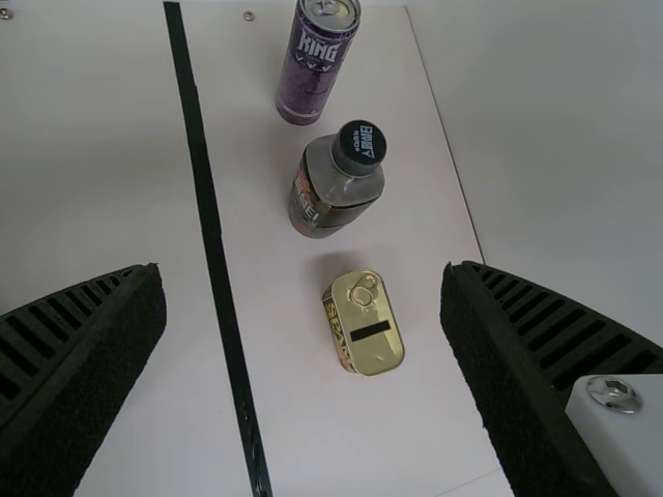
Give me the depth of pixel (559,271).
Answer: 40.6 cm.
What's the distance from my viewpoint to pixel (566,424)?
Answer: 6.0 cm.
Does pixel (395,454) lie beyond 22 cm of the camera?
Answer: Yes.
What depth does the camera see pixel (416,304) at?
Answer: 46.4 cm.
depth from camera for pixel (38,45)
Answer: 42.7 cm.
